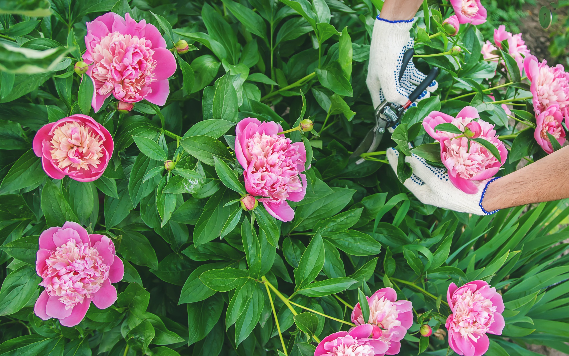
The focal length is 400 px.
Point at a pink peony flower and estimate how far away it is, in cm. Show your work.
Pixel: (75, 273)
Opposite edges: (64, 325), (84, 228)
Apparent span = sqrt((84 - 64)^2 + (325 - 228)^2) = 99 px
Physical span: about 12.1 cm
Distance from the camera = focal length * physical span / apparent span = 400 * 12.1 / 99 = 48.9 cm
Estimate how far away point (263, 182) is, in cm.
45.9
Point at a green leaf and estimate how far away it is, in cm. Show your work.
Pixel: (326, 287)
Opposite edges: (296, 292), (357, 281)
Apparent span = sqrt((357 - 296)^2 + (292 - 281)^2) = 62 px
Physical span: about 8.6 cm
Distance from the camera = focal length * physical span / apparent span = 400 * 8.6 / 62 = 55.5 cm
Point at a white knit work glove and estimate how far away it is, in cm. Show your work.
Pixel: (440, 186)
Opposite edges: (387, 159), (493, 212)
Apparent span = sqrt((493 - 387)^2 + (212 - 159)^2) = 119 px
Physical span: about 20.9 cm
Distance from the camera = focal length * physical span / apparent span = 400 * 20.9 / 119 = 70.3 cm
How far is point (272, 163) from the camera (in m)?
0.470
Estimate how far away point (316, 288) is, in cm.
56.1
